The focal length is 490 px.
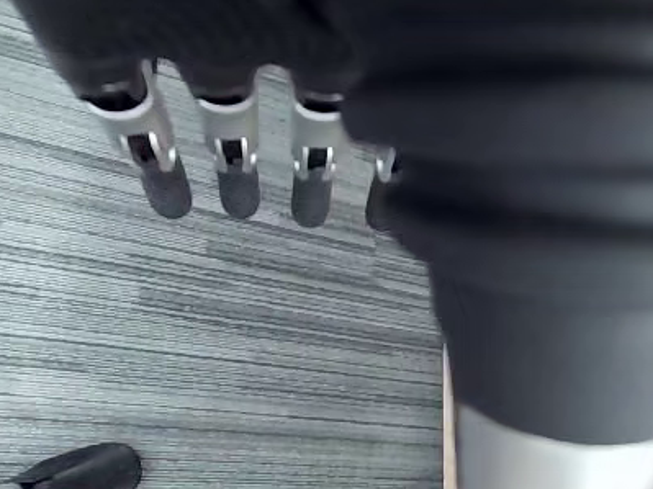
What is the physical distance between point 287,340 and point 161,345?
0.515ft

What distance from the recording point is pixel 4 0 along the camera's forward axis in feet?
2.097

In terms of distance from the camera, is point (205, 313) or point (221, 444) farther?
point (205, 313)

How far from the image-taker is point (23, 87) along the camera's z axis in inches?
24.02

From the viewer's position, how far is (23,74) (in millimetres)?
616

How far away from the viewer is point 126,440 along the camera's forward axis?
52.3 centimetres

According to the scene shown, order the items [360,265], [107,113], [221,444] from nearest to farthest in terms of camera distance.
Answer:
[107,113]
[221,444]
[360,265]

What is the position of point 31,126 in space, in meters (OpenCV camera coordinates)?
(-0.349, -0.137, 0.598)

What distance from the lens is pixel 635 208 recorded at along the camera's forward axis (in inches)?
1.49

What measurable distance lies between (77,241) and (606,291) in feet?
2.028

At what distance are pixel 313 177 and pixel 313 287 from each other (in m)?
0.504

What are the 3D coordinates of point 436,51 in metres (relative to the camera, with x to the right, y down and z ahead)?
(0.009, -0.015, 0.043)

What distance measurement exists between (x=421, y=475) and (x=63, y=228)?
553mm

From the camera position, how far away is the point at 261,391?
59.6 cm

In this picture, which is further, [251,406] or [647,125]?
[251,406]

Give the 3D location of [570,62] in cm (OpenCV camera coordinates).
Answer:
(1.7, -1.2, 3.6)

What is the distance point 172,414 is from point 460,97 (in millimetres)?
581

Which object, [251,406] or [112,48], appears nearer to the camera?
[112,48]

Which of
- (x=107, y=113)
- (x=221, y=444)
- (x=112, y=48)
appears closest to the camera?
(x=112, y=48)

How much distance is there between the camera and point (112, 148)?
624 millimetres

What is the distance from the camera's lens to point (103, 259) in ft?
1.892

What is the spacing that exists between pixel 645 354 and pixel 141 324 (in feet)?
1.925

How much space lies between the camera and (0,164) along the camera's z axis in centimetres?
57.0
